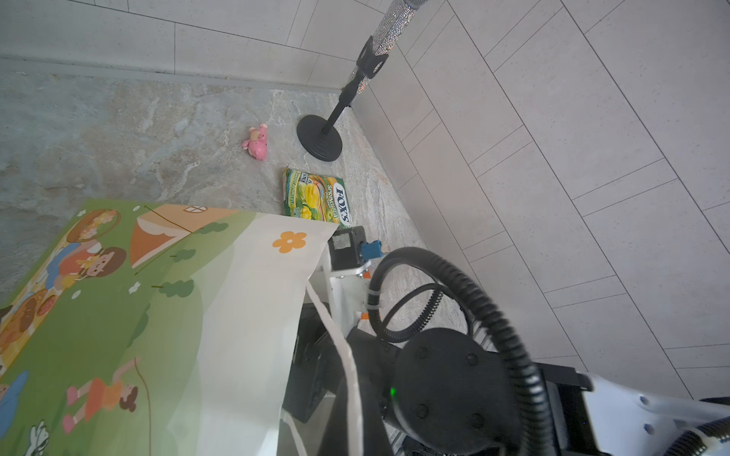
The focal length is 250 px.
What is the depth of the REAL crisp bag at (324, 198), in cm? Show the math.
Real span ≈ 14.4 cm
Opposite edges: (283, 190), (348, 203)
Apparent span = √((348 - 283)² + (203 - 190)²) = 66 px
Distance = focal length · real span / apparent span = 250 · 14.4 / 66 = 54.5 cm
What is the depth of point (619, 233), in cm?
48.8
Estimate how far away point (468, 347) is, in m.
0.15
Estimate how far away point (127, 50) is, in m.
0.42
